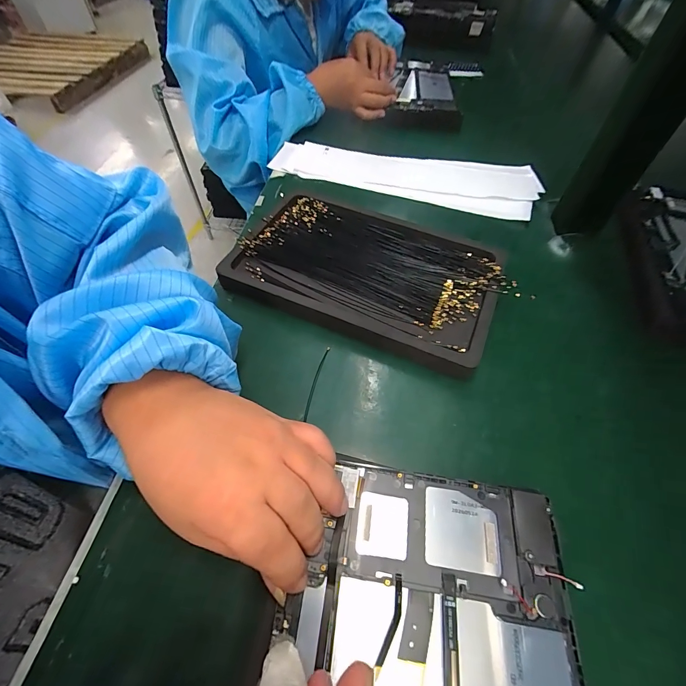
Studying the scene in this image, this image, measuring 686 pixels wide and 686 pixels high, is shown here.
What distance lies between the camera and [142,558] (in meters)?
0.214

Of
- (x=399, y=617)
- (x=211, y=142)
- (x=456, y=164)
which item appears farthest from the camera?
(x=211, y=142)

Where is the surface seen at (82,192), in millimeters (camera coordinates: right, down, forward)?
(-152, -87, 202)

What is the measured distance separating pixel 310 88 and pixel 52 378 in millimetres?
524

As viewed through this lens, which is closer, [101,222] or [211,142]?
[101,222]

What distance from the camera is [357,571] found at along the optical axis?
18.7cm

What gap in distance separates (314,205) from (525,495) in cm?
33.6

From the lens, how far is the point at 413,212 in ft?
1.373

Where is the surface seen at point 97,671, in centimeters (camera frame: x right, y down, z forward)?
(-12.8, 17.2, 18.1)

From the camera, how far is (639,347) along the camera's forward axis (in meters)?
0.300

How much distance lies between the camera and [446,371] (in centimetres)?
28.0

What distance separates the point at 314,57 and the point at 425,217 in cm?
48.5

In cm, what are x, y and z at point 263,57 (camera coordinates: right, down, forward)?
(-12.7, -45.5, 55.3)

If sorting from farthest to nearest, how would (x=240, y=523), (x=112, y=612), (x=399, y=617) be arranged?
(x=112, y=612), (x=399, y=617), (x=240, y=523)

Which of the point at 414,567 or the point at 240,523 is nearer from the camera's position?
the point at 240,523

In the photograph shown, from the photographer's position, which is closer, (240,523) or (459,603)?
(240,523)

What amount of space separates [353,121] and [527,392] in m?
0.484

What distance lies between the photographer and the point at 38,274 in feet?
0.623

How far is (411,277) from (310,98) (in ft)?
1.200

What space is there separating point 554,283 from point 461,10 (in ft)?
2.293

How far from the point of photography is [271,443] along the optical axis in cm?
18.0

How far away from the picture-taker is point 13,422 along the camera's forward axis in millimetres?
162

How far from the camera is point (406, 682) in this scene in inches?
6.40
